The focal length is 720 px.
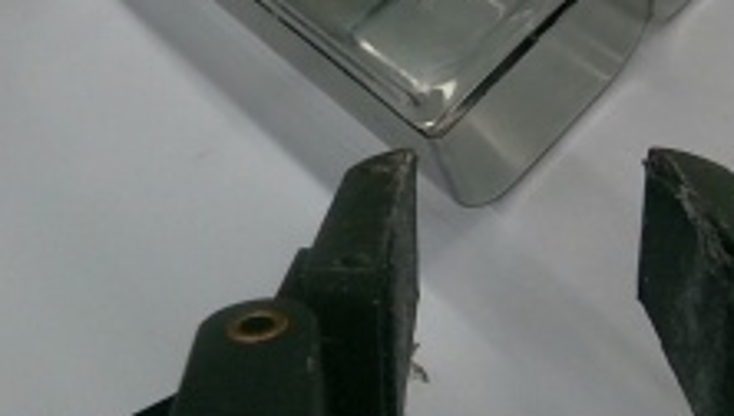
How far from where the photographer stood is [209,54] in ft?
0.644

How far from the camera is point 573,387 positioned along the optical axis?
13.7 centimetres

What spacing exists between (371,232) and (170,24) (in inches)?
5.69

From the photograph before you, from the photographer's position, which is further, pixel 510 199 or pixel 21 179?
pixel 21 179

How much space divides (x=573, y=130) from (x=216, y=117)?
8.9 centimetres

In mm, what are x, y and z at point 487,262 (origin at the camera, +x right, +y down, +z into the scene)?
(26, 12, 152)

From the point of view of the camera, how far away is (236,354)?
0.224 ft

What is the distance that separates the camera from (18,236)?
0.190 metres

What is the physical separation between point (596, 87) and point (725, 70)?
0.103 ft

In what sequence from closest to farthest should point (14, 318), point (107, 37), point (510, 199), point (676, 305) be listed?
point (676, 305)
point (510, 199)
point (14, 318)
point (107, 37)

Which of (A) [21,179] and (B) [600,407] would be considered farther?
(A) [21,179]

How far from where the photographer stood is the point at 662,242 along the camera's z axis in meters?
0.091

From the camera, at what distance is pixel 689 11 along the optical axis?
0.532 ft

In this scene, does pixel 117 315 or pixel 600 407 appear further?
pixel 117 315

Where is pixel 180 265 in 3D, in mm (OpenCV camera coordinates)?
(-42, 13, 174)

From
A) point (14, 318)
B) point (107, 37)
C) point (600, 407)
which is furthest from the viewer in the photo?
point (107, 37)

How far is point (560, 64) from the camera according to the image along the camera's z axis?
131mm

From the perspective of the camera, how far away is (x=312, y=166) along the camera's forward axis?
17.4 cm

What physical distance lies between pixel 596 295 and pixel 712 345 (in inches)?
2.63

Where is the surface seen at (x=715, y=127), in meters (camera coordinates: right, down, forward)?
(0.077, -0.018, 0.149)

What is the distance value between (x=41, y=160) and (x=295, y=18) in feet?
0.330

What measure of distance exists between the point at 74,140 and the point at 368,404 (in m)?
0.147

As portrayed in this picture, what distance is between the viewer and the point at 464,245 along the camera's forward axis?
15.5 centimetres
